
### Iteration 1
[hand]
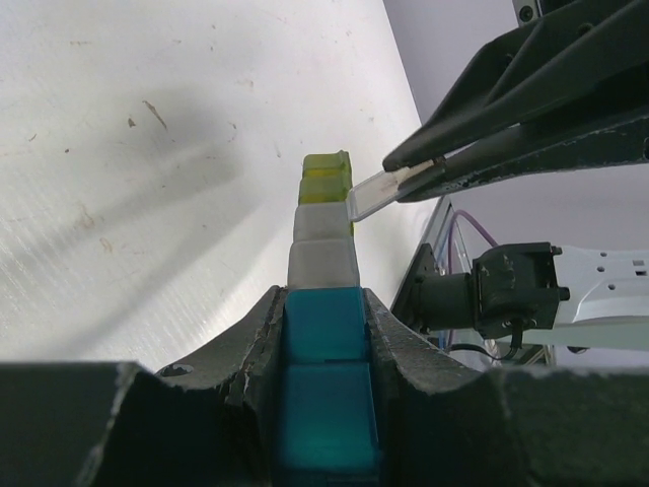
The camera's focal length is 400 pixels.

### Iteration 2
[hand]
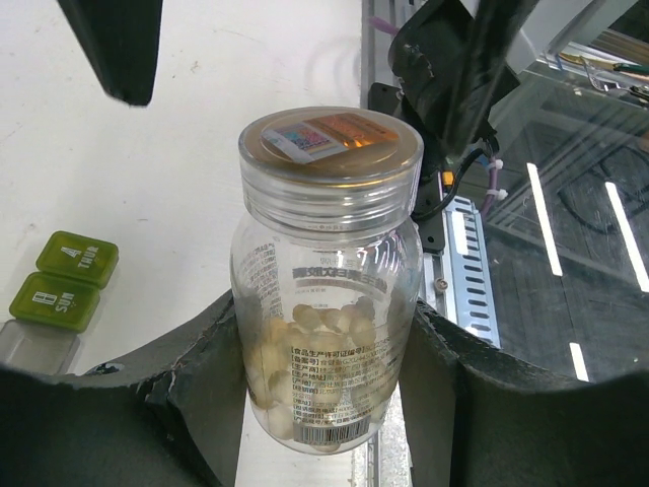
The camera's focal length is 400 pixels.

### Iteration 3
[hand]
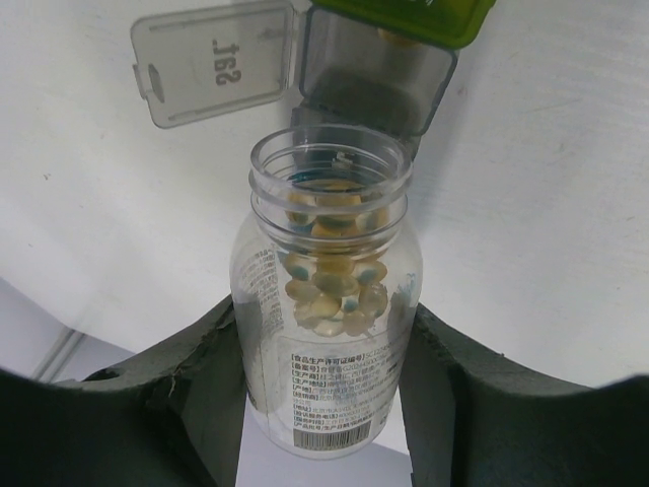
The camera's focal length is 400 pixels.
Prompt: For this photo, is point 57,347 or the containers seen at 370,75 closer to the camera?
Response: The containers seen at 370,75

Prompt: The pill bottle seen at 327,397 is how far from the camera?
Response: Around 4.2 inches

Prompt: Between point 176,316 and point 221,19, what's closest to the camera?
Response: Point 221,19

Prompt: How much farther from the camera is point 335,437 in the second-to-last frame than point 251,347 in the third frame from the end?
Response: 1.1 inches

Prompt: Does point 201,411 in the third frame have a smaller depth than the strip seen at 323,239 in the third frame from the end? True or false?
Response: True

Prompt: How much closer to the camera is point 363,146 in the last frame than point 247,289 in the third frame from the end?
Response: 5.1 inches

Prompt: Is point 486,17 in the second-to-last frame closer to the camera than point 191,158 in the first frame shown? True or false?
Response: True

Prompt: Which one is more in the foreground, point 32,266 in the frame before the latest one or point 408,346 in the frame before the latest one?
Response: Point 408,346 in the frame before the latest one

